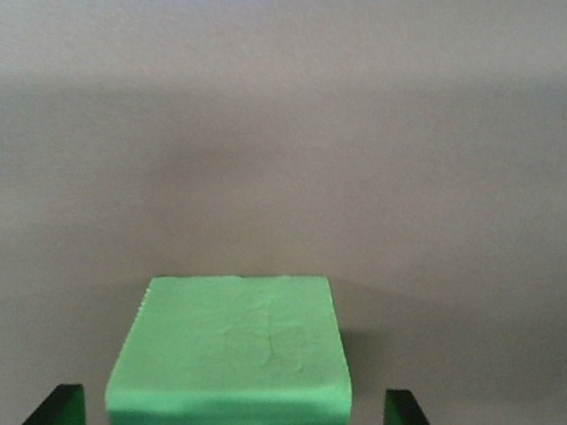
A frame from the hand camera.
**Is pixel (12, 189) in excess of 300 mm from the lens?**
nope

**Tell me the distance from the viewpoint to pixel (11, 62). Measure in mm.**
The depth of pixel (11, 62) is 145 mm.

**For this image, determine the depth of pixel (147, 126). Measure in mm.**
Pixel (147, 126) has a depth from the camera of 153 mm.

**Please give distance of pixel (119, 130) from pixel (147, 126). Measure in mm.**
Going straight from pixel (119, 130) to pixel (147, 126) covers 9 mm.

